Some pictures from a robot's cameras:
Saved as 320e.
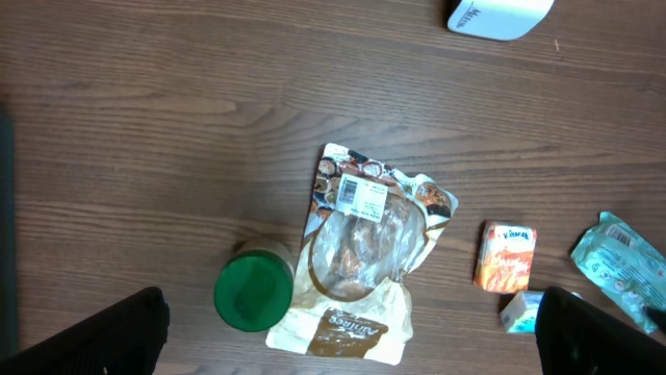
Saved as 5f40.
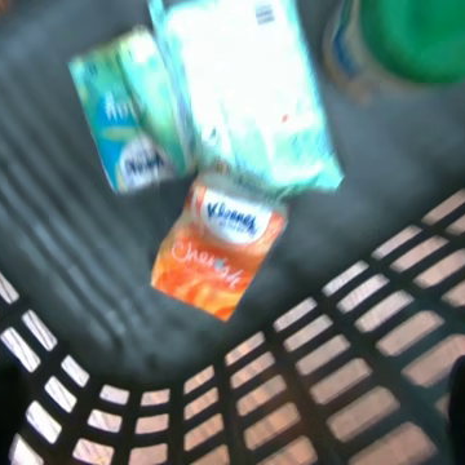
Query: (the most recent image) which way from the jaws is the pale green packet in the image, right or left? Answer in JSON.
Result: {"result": "left"}
